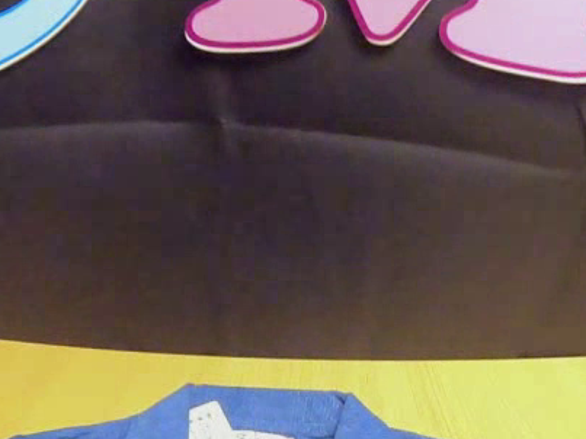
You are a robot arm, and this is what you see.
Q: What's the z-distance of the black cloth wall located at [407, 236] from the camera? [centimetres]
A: About 37.9cm from the camera.
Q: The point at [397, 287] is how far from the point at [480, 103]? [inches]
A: Estimated: 7.5in.
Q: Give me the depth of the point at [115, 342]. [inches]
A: Looks like 17.4in.
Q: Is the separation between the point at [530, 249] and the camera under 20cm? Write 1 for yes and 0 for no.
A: 0
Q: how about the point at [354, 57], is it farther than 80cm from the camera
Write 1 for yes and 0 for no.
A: 0
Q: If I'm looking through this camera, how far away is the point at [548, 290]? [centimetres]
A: It's roughly 36.5cm from the lens.
